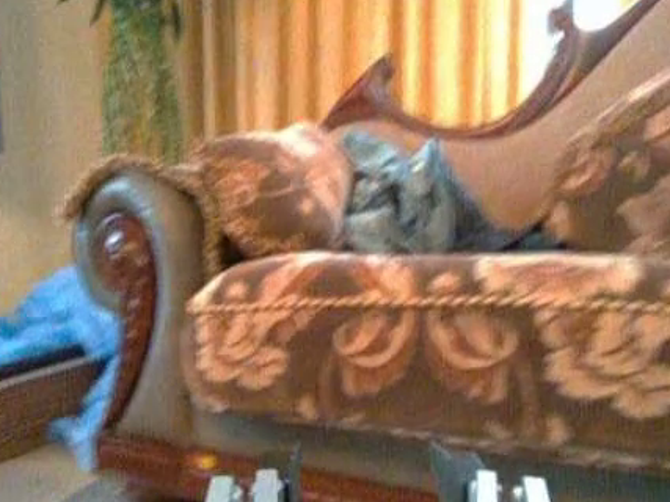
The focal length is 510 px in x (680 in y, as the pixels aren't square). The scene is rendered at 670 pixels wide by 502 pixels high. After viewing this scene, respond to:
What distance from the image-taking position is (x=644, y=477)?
76.9 cm

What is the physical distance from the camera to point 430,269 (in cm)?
83.6

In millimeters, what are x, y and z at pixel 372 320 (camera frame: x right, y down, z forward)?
(61, 87, 839)

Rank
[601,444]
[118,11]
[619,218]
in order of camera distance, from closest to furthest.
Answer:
[601,444] → [619,218] → [118,11]

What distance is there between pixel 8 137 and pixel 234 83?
105.1 centimetres

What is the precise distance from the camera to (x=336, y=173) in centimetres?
140.5

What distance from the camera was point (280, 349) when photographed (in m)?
0.892

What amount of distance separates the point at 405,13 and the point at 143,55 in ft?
3.621

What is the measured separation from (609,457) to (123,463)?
3.119 ft

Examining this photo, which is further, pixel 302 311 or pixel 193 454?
pixel 193 454

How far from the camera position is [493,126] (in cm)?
168.9

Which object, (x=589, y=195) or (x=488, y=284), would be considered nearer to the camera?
(x=488, y=284)

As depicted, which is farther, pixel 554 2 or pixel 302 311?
pixel 554 2

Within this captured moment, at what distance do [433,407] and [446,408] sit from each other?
0.77 inches

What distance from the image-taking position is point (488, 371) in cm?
76.3

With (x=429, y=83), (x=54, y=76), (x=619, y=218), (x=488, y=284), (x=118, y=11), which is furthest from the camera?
(x=54, y=76)

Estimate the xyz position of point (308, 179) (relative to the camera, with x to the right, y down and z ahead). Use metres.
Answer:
(-0.061, -0.119, 1.170)

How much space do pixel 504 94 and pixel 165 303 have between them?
62.98 inches

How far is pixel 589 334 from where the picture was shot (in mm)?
720

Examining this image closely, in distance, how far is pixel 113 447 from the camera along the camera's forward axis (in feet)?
3.655

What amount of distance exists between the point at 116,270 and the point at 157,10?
1.245 meters

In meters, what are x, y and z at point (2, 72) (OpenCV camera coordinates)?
(-1.513, -0.604, 2.354)

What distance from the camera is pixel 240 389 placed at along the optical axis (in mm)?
913
